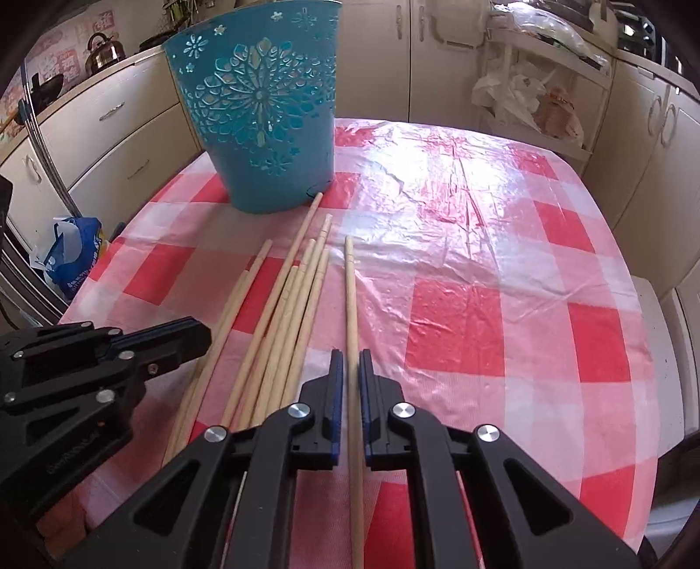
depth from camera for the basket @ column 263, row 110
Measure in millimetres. Approximately 127 millimetres.
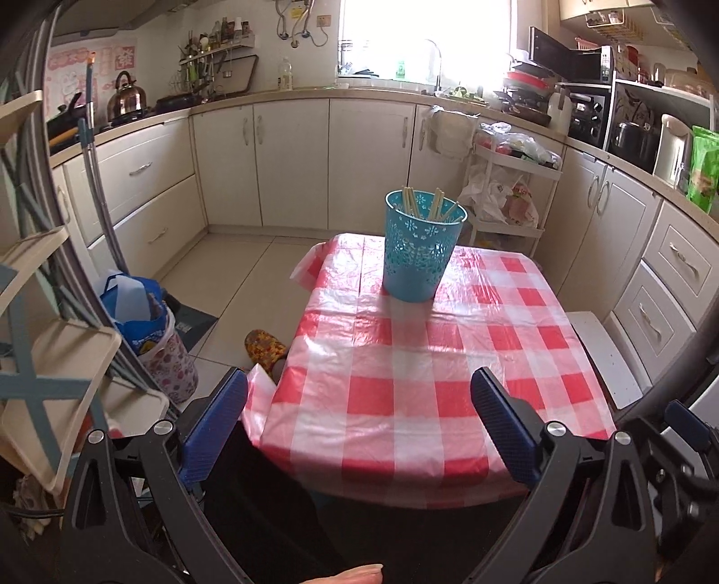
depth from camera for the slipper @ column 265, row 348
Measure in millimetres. Approximately 768 millimetres.
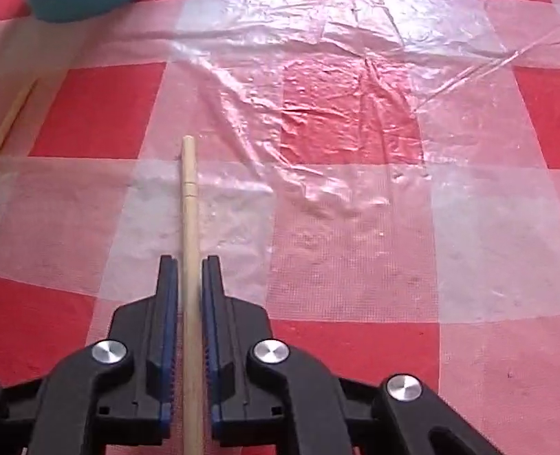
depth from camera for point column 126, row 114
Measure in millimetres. Approximately 167 millimetres.
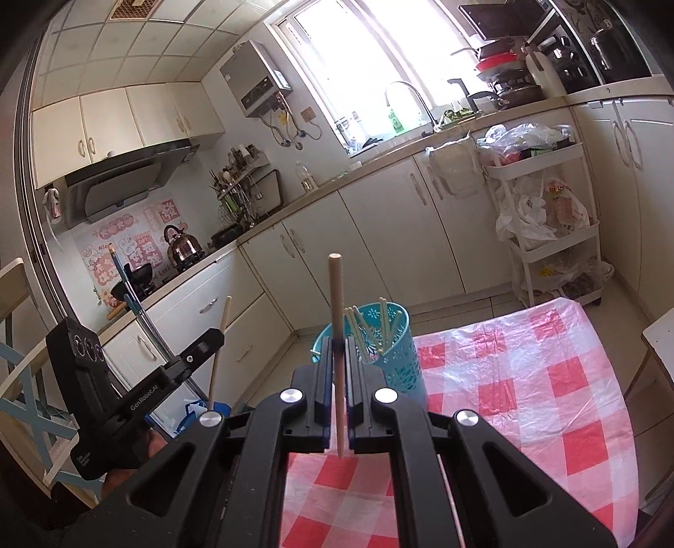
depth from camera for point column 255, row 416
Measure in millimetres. Approximately 68 millimetres.
